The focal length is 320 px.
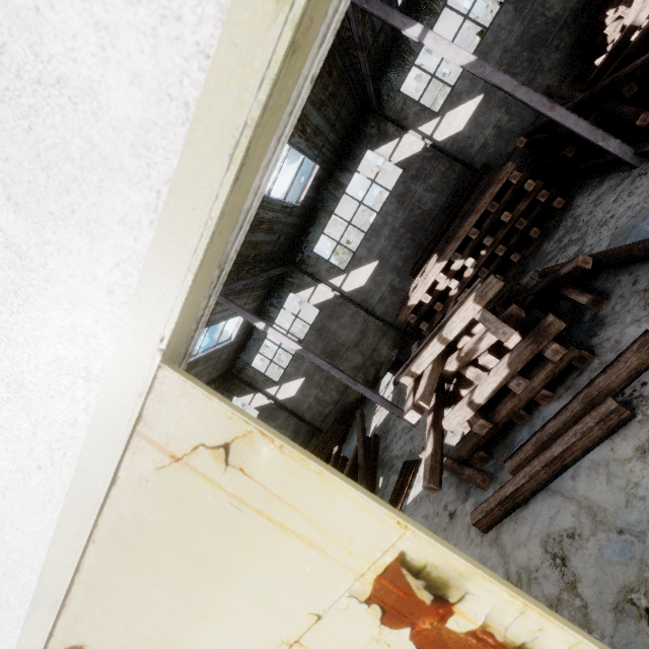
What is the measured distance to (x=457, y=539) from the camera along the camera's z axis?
5383mm

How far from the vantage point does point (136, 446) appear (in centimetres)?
85

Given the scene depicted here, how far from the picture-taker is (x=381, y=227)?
15.9m

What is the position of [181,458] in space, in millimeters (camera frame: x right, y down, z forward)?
(-364, 341, 823)

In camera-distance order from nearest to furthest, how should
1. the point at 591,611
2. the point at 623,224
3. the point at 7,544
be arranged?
the point at 7,544, the point at 591,611, the point at 623,224

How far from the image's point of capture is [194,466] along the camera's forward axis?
0.82m

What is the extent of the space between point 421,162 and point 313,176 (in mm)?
4949

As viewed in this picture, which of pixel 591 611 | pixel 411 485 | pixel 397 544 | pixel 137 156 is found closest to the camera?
pixel 137 156

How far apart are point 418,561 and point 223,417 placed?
1.83 ft

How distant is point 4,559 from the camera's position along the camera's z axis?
1.23m

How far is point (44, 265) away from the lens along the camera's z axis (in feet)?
2.60

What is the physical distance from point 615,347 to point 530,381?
119 cm

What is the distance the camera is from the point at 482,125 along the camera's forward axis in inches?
546

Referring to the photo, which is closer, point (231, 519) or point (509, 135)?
point (231, 519)

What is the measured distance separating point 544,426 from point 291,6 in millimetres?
5743

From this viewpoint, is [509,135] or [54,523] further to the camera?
[509,135]

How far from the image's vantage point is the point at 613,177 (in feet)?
24.8

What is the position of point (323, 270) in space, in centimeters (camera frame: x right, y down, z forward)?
(-3, -287, 1716)

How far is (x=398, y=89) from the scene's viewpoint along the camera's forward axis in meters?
14.2

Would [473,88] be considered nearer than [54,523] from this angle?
No

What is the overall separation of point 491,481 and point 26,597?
19.6 feet

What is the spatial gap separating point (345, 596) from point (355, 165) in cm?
1680

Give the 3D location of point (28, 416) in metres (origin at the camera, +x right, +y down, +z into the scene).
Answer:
(-0.88, 0.27, 0.96)
